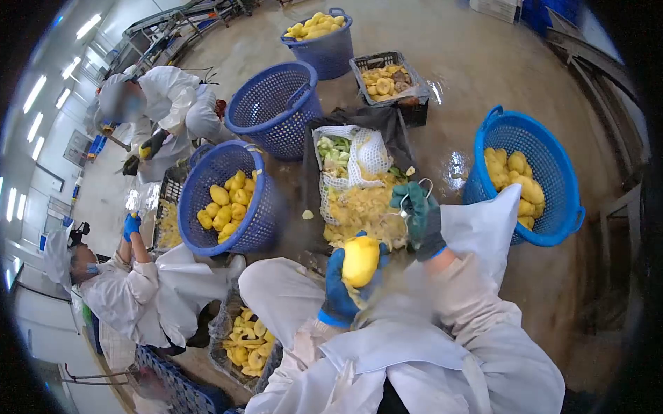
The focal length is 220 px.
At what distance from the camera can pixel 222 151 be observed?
2.642ft

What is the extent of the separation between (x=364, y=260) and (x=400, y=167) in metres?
0.395

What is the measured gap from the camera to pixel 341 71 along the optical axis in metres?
1.125

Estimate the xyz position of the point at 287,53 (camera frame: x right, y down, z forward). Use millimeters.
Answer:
(-438, -1542, 1726)

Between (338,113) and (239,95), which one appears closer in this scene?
(338,113)

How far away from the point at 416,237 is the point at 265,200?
0.524 meters

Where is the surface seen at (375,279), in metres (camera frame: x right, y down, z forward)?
(0.082, 0.134, 0.376)

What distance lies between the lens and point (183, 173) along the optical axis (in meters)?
0.944

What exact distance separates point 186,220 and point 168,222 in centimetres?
28.2

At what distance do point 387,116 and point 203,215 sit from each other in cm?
81.7

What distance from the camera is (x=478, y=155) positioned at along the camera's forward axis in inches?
19.21

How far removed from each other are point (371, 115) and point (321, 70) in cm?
70.2

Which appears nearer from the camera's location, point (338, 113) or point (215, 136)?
point (338, 113)

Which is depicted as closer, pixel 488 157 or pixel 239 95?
pixel 488 157

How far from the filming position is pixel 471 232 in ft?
1.197

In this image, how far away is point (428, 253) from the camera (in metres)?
0.353

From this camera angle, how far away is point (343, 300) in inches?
14.21

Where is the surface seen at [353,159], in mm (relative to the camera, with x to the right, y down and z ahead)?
(72, -155, 690)

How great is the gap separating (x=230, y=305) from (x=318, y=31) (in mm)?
1402

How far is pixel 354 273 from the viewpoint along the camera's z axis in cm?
36.0

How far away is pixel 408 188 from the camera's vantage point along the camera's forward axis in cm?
37.2
